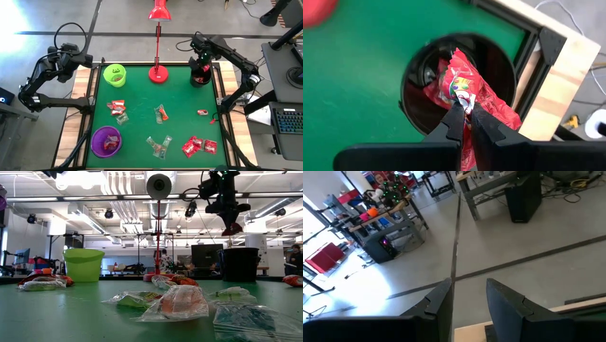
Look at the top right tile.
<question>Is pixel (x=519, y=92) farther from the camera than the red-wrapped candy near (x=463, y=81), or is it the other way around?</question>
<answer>Pixel (x=519, y=92)</answer>
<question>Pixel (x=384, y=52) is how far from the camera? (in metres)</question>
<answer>0.277 metres</answer>
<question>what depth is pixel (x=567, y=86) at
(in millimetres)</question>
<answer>359 millimetres</answer>
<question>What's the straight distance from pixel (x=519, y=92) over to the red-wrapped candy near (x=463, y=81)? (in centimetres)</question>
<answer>26.6 centimetres</answer>
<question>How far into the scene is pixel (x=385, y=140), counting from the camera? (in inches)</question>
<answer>12.5 inches</answer>
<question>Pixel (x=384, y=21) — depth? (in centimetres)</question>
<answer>26.5 centimetres</answer>
